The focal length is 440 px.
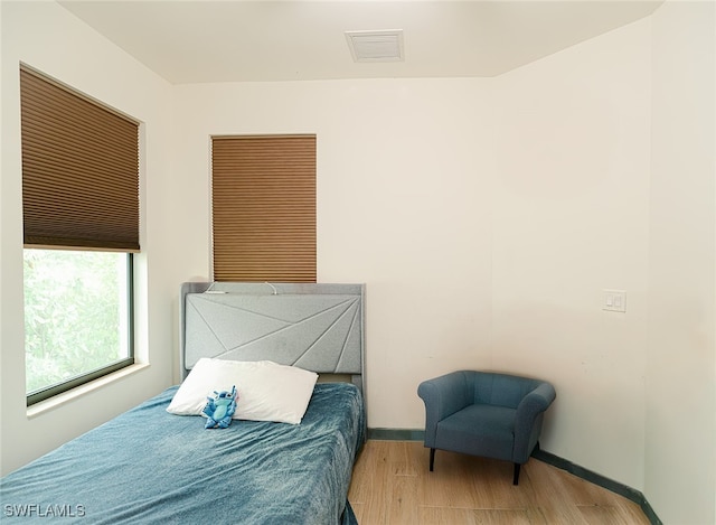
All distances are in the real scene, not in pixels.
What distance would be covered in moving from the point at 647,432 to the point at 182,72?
3.85 meters

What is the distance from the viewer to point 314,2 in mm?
2328

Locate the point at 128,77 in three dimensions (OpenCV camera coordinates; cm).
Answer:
(-153, -123, 291)

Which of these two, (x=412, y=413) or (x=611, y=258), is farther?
(x=412, y=413)

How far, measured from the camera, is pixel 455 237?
11.0 feet

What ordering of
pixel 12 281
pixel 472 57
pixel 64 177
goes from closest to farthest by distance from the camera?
pixel 12 281, pixel 64 177, pixel 472 57

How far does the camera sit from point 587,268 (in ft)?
9.22

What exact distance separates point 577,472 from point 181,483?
7.95ft

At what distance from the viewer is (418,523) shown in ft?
7.73

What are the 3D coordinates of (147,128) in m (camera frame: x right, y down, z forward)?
(-1.50, -0.96, 3.12)

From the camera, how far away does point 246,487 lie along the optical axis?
1.85 m

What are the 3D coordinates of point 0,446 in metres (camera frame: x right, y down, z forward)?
(-1.63, 0.84, 1.99)

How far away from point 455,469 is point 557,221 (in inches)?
71.4

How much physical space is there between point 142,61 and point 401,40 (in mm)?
1782

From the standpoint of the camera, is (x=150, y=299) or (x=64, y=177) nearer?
(x=64, y=177)

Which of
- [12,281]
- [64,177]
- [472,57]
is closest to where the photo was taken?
[12,281]

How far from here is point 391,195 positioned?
3.38 metres

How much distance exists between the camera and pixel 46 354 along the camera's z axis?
235cm

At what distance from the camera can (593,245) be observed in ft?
9.12

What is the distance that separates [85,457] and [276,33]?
2.52 metres

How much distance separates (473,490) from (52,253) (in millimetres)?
2800

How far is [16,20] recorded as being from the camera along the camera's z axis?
2.08m
